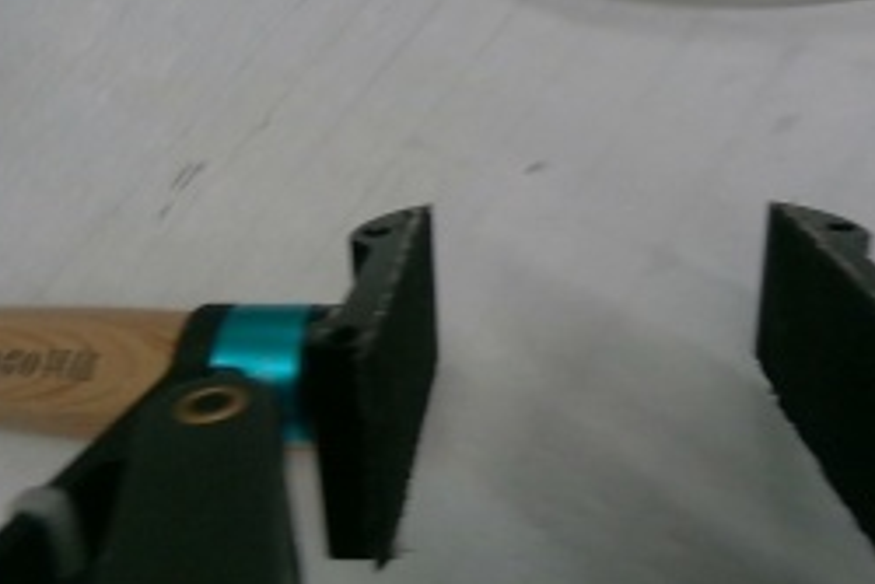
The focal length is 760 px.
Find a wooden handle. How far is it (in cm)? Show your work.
Position in the image: (43, 368)
Opposite edges: (19, 309), (19, 428)
Apparent size = 428 − 309 = 119 px
True size ≈ 2.2 cm
Depth = focal length × true size / apparent size = 760 × 2.2 / 119 = 14.1 cm
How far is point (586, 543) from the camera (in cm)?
10.6
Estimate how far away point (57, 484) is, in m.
0.065
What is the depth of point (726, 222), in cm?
12.3
